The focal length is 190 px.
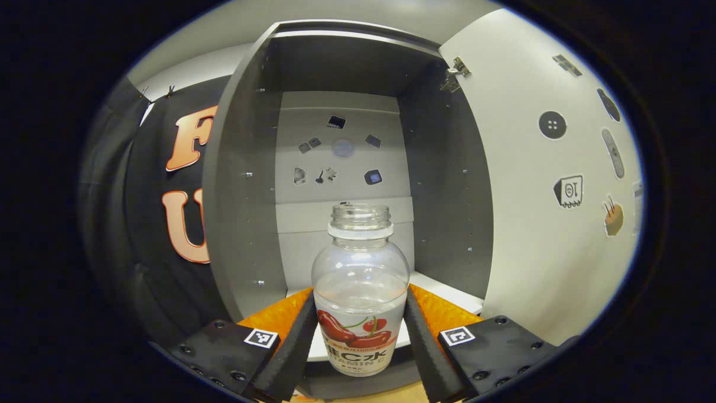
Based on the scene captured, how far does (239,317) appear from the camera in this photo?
0.125 metres

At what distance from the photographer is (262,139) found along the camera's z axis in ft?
0.980

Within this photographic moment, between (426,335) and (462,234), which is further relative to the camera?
(462,234)

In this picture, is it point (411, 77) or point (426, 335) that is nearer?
point (426, 335)

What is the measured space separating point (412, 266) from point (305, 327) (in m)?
0.472

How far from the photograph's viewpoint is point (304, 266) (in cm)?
43.3

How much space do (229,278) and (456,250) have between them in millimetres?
384

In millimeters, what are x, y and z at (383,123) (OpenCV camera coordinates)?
(77, -270, 534)

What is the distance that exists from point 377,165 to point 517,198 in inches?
14.67

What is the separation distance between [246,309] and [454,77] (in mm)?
534

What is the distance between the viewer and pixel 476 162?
283 millimetres

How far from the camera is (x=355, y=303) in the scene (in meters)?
0.095

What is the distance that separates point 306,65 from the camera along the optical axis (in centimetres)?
31.2

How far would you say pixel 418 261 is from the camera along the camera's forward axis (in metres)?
0.483

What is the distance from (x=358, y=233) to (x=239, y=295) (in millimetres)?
153

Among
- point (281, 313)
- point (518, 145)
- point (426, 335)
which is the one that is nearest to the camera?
point (426, 335)

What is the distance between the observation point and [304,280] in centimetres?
43.0

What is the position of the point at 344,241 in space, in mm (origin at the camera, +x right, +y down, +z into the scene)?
(-8, 27, 110)

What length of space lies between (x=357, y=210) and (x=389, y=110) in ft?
1.817

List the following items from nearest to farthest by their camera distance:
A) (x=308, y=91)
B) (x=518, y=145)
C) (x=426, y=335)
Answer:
(x=426, y=335) < (x=518, y=145) < (x=308, y=91)

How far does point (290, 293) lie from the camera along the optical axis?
1.290 ft

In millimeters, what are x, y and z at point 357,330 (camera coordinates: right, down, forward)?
(-1, 92, 94)
